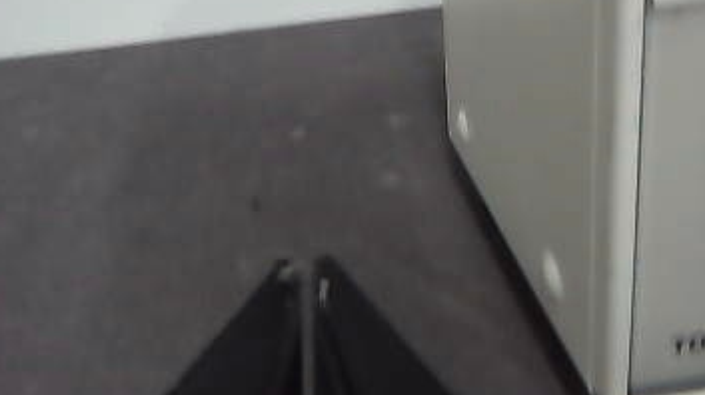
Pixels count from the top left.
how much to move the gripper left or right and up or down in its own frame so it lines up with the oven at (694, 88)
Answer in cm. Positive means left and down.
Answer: [-10.7, 2.2]
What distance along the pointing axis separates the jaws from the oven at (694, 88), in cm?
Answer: 11.9
